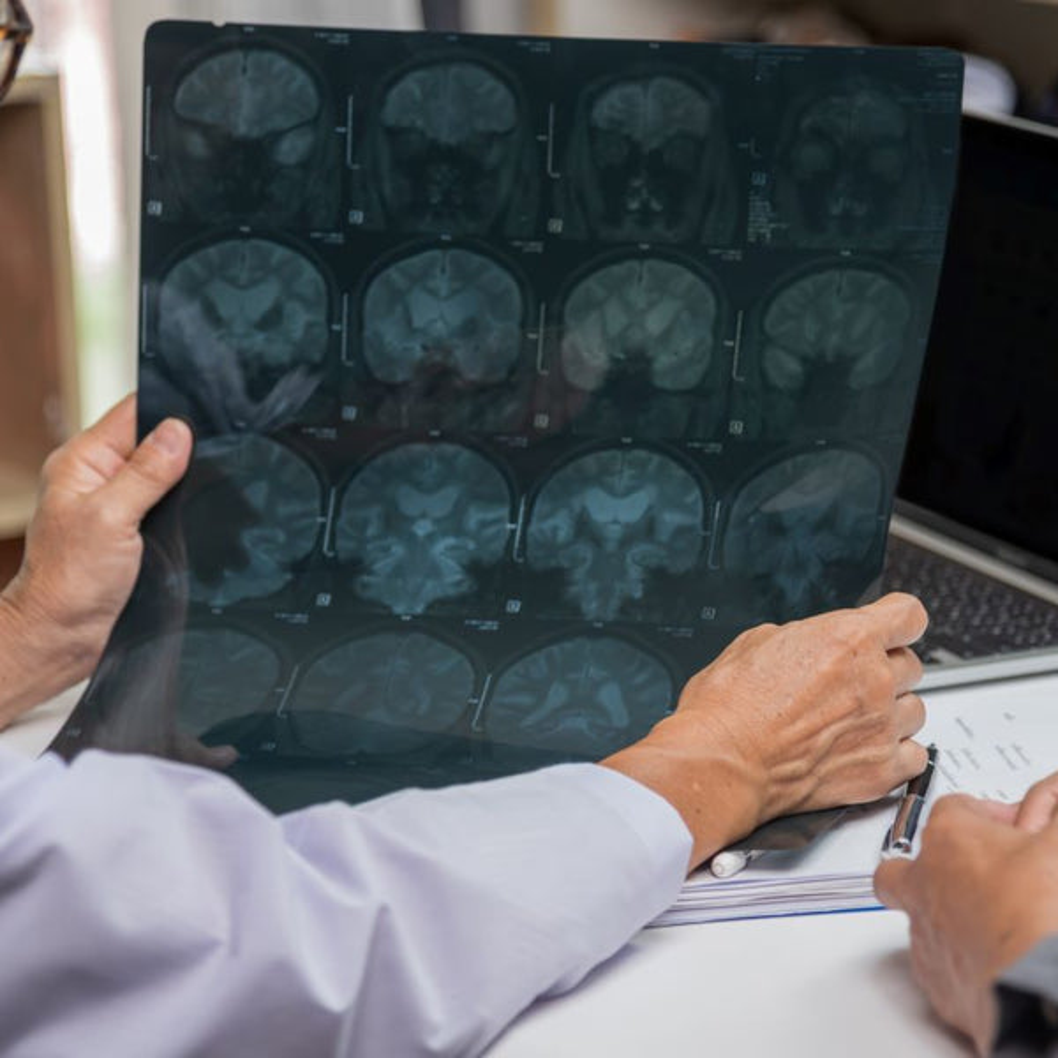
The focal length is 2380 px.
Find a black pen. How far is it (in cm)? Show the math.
Position in the image: (910, 810)
Edge pixels: (887, 856), (935, 746)
Size in pixels = sqrt((935 - 887)^2 + (856 - 746)^2) = 120 px
Physical size: about 4.8 cm
Distance = focal length * physical size / size in pixels = 2380 * 4.8 / 120 = 95.2 cm
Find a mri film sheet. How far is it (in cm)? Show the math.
Position in the image: (508, 383)
Edge pixels: (57, 743), (960, 66)
Size in pixels = sqrt((960 - 57)^2 + (743 - 66)^2) = 1129 px
Physical size: about 47.8 cm
Distance = focal length * physical size / size in pixels = 2380 * 47.8 / 1129 = 100.8 cm
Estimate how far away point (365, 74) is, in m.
1.00
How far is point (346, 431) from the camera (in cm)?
101.4
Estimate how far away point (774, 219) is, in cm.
99.9
